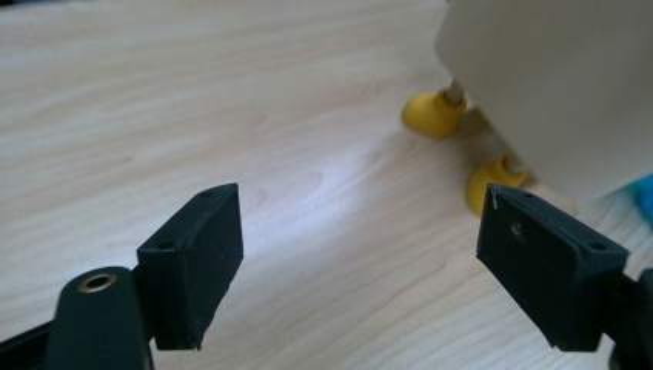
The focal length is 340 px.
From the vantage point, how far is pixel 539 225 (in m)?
0.076

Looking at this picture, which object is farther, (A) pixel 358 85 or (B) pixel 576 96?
(A) pixel 358 85

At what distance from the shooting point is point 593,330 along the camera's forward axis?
6.8cm

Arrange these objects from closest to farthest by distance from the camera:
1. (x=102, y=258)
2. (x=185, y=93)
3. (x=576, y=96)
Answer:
(x=576, y=96) → (x=102, y=258) → (x=185, y=93)

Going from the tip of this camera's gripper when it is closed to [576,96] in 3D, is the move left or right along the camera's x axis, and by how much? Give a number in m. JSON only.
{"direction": "right", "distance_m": 0.100}

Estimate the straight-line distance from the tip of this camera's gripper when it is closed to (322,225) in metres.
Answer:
0.114

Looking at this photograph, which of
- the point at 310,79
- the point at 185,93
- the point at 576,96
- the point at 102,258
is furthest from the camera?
the point at 310,79

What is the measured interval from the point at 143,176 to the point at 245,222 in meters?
0.076

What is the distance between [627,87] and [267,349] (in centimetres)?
20.6

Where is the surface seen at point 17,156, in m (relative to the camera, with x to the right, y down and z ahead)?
(-0.202, -0.019, 0.216)

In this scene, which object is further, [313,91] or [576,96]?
[313,91]

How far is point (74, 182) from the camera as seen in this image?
8.41 inches

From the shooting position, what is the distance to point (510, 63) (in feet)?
0.555

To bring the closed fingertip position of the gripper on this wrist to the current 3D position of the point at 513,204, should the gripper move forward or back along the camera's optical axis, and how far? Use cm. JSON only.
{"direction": "back", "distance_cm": 2.9}

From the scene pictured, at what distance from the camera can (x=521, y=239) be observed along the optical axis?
82 millimetres

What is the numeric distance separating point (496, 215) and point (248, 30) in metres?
0.284

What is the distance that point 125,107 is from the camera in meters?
0.245

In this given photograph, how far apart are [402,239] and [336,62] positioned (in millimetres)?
169

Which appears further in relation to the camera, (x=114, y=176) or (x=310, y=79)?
(x=310, y=79)

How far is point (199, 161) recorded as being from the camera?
23.4cm

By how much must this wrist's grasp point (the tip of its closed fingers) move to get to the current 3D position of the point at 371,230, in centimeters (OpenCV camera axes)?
(2.1, 2.3, 11.5)

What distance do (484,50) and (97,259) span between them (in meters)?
0.250

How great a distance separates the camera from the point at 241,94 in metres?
0.266

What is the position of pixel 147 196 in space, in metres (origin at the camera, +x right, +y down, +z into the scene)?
(-0.118, 0.007, 0.217)

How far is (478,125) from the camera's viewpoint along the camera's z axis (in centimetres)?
28.8

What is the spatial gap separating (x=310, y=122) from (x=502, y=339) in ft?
0.652

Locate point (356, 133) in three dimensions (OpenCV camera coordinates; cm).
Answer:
(2.3, -4.2, 26.5)
